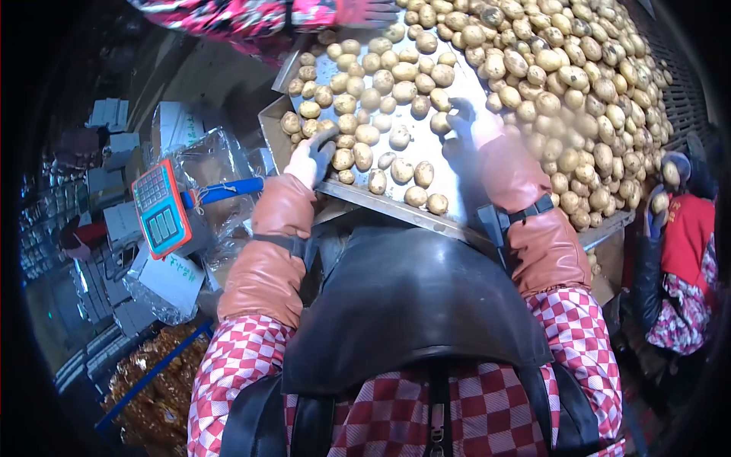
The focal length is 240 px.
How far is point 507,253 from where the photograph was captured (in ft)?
1.10

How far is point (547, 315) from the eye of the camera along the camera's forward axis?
0.712 ft

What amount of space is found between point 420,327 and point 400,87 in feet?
1.51

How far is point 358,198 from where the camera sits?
49.7cm

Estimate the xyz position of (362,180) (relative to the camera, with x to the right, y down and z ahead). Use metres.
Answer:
(-0.042, -0.113, 0.536)

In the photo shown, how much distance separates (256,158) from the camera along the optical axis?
1093mm

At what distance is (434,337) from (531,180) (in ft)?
0.90

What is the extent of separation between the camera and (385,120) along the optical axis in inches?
18.48

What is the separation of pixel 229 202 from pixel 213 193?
0.40 m

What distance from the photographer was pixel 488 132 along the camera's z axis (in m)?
0.32

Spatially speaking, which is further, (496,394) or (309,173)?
(309,173)

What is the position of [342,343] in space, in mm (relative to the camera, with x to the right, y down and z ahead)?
(-32, 93, 173)

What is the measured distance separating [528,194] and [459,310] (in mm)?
218

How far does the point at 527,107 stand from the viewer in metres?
0.36

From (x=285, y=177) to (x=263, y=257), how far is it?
14.1 cm

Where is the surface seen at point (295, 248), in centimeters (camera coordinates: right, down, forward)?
(-14.6, 3.4, 37.8)

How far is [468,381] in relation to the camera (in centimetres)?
12.2

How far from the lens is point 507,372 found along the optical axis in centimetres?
11.8

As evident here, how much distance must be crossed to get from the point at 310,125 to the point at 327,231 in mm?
862
